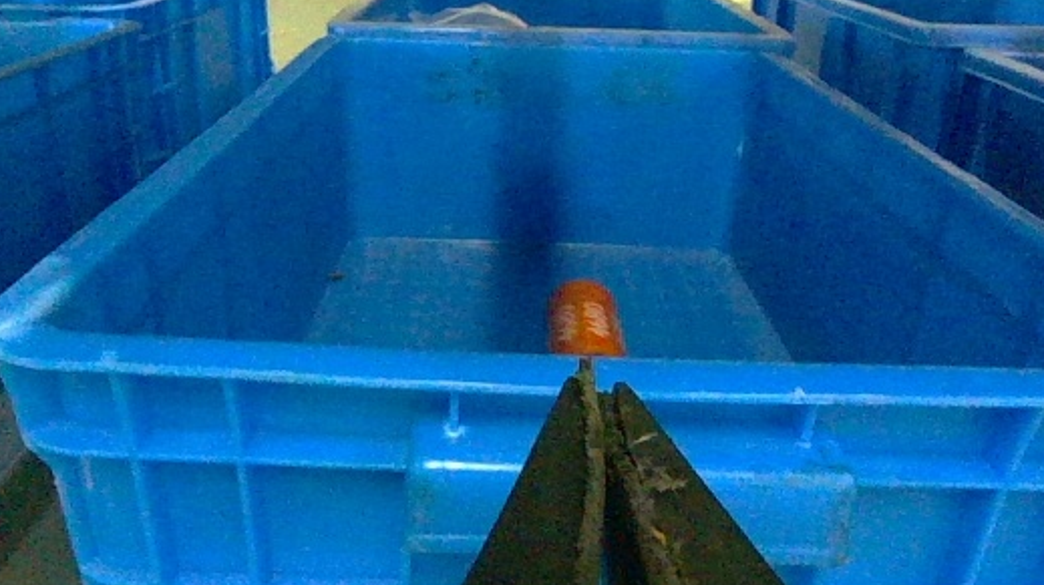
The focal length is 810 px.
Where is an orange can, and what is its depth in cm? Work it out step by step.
Pixel: (584, 304)
Endpoints: (550, 317), (618, 317)
Span in the image = 618 − 550 = 68 px
True span ≈ 3.9 cm
Depth = focal length × true span ÷ span in the image = 810 × 3.9 ÷ 68 = 46.5 cm
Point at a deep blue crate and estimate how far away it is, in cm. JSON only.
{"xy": [332, 288], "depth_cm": 55.5}
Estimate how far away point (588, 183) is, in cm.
60.6
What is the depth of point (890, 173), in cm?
37.5
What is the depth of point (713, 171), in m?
0.599
